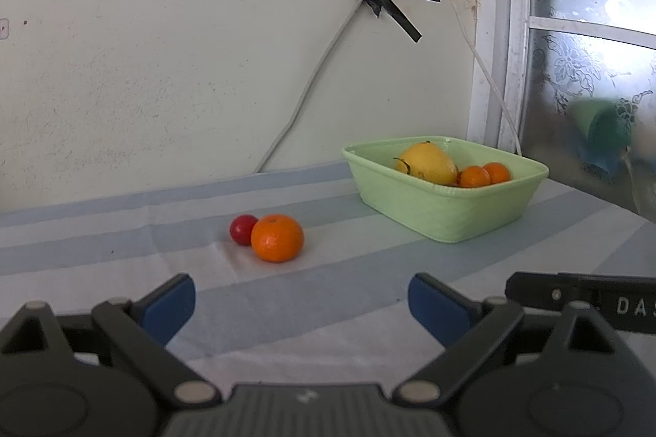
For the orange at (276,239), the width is 4 centimeters.
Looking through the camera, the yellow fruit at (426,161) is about 35 centimeters away.
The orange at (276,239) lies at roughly 26 centimeters from the camera.
